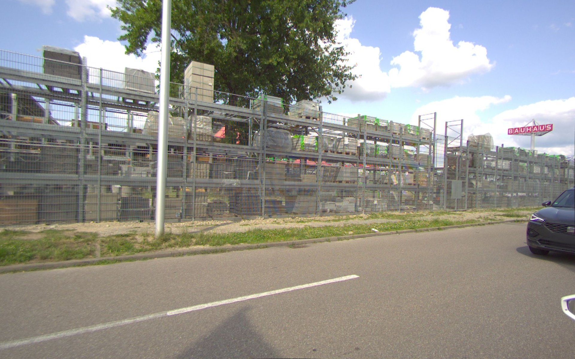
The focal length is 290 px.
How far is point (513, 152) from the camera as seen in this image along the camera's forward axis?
2293cm

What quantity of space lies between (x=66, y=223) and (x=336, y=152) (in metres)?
9.85

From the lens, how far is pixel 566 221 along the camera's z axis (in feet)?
20.4

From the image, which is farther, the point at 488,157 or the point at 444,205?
the point at 488,157

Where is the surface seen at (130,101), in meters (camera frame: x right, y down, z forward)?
(-5.28, -2.55, 9.80)

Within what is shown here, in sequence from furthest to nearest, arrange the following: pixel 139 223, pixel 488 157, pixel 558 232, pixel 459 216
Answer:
pixel 488 157, pixel 459 216, pixel 139 223, pixel 558 232

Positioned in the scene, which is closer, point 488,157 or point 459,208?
point 459,208

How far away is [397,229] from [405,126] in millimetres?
7806

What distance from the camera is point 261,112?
11.3 meters

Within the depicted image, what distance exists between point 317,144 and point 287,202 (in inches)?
110

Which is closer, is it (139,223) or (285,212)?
(139,223)

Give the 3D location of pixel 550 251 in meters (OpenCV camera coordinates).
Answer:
(6.16, 1.59, 6.96)

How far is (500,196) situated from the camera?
22.0 meters

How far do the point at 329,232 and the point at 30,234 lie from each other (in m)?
7.14

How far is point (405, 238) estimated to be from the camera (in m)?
8.38

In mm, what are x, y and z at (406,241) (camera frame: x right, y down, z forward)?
(3134, 1552, 7923)

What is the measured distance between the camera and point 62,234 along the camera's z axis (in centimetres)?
613

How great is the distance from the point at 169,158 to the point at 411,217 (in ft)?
30.6

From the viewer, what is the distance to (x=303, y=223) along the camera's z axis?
9688 mm

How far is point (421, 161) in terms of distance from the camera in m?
16.0

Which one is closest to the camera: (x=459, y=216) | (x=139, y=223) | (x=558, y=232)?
(x=558, y=232)

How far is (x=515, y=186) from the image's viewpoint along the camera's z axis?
864 inches

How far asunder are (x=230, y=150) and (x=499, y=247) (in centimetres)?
918
